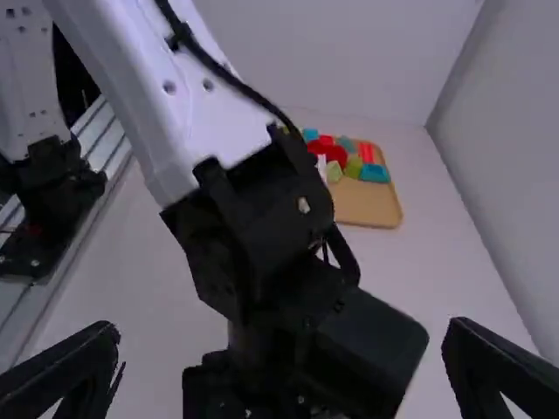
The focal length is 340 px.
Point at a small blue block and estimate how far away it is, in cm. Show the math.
Position in the image: (371, 172)
Endpoints: (361, 171), (389, 175)
Size in the image = sqrt((389 - 361)^2 + (175 - 171)^2) = 28 px
Real size: about 5.8 cm
Distance from the camera = focal length * real size / size in the image = 340 * 5.8 / 28 = 70.4 cm
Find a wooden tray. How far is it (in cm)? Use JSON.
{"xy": [368, 204], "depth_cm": 65.0}
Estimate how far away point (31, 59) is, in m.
0.283
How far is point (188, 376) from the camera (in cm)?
29.2
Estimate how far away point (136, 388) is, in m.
0.384
